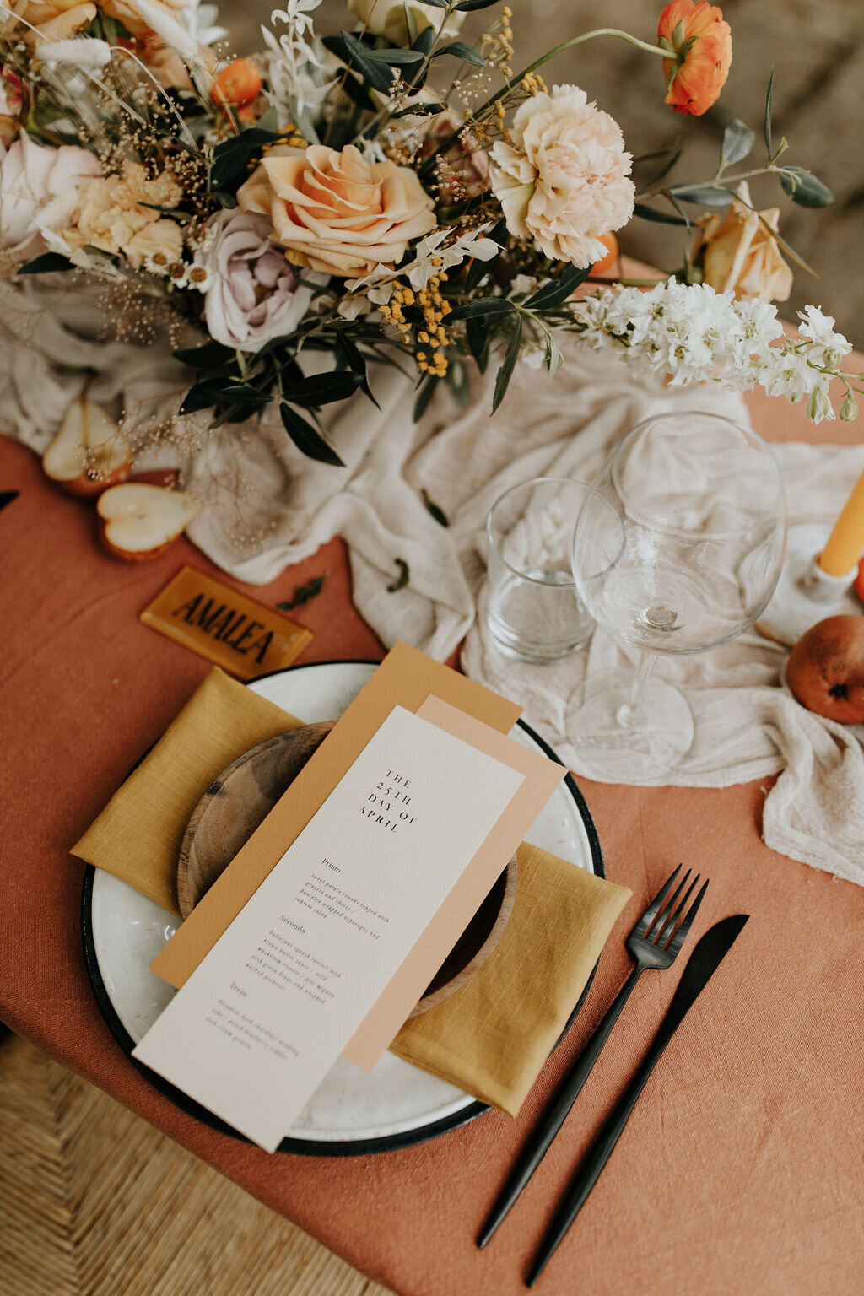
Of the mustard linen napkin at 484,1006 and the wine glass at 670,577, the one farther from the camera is the wine glass.
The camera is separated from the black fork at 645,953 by 524 millimetres.
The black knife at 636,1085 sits 492 millimetres from the camera.
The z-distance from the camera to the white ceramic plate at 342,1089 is 461 millimetres.
